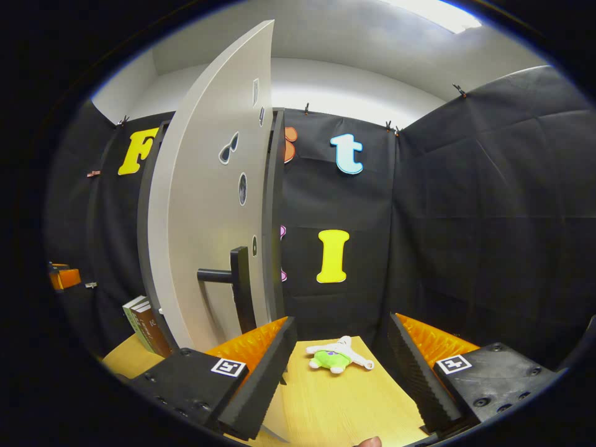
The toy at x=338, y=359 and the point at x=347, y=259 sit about 52.2 cm from each other.
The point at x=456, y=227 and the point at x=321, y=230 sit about 56.2 cm from each other.
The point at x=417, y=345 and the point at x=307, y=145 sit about 93.5 cm from each other.
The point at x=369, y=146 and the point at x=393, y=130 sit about 23.7 cm from each other.
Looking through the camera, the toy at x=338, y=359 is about 47.5 cm away.
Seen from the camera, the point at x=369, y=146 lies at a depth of 92.7 cm.
